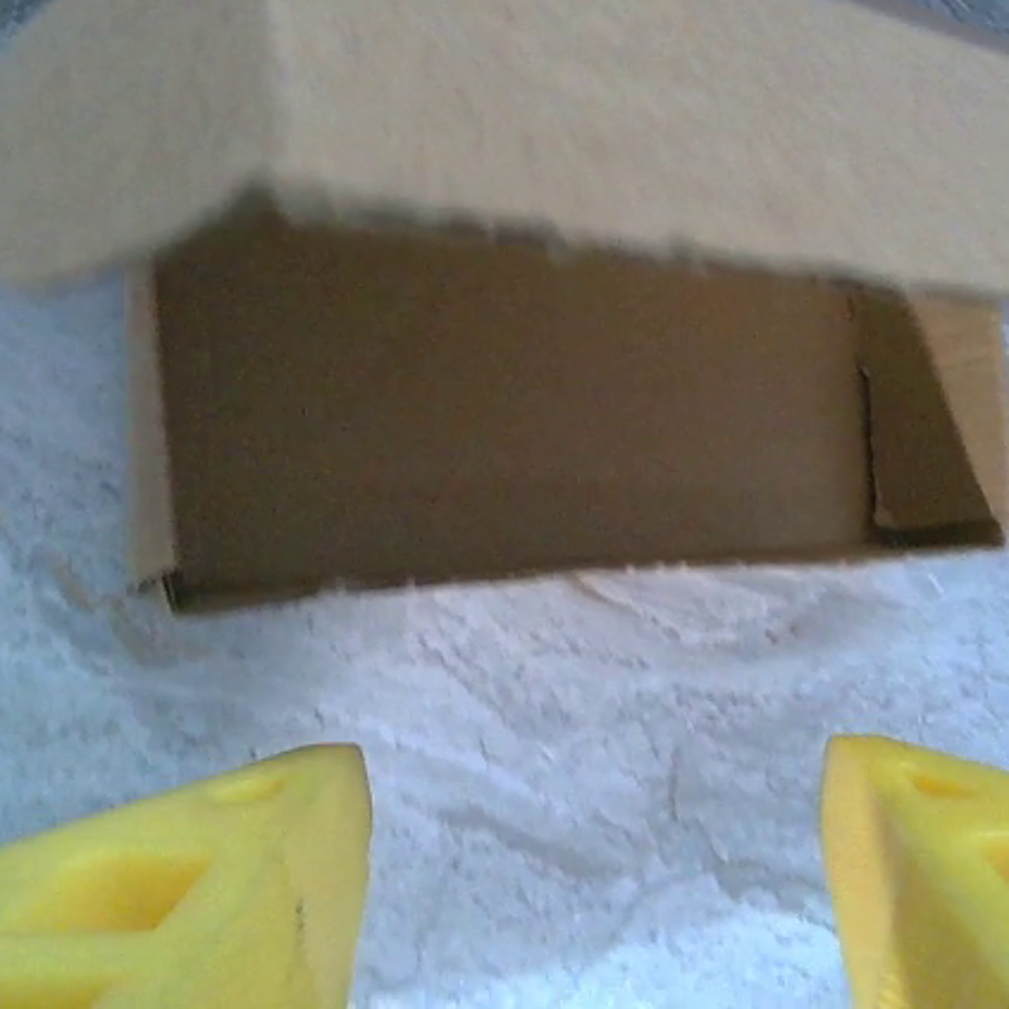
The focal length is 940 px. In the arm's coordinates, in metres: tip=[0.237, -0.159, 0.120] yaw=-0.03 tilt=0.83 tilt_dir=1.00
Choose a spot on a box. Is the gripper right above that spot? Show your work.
Box: pixel (487, 211)
Where the gripper would land: (323, 730)
Gap right in the picture ≈ -0.032 m (measured in the arm's xy plane; from this camera angle, the point appears right of the landing spot)
Gap up in the picture ≈ 0.034 m
Picture right, in the arm's axes = (cos(yaw), sin(yaw)) = (cos(-0.03), sin(-0.03)) = (1.000, -0.030)
Picture up, in the arm's axes = (-sin(yaw), cos(yaw)) = (0.030, 1.000)
Move = gap right * picture right + gap up * picture up = -0.032 * (1.000, -0.030) + 0.034 * (0.030, 1.000) = (-0.031, 0.035) m
Target = tip + move = (0.237, -0.159) + (-0.031, 0.035) = (0.206, -0.124) m
Distance to move = sqrt((-0.031)^2 + 0.035^2) = 0.047 m
Lined up (within 0.02 m)? 0.047 >= 0.02, so no
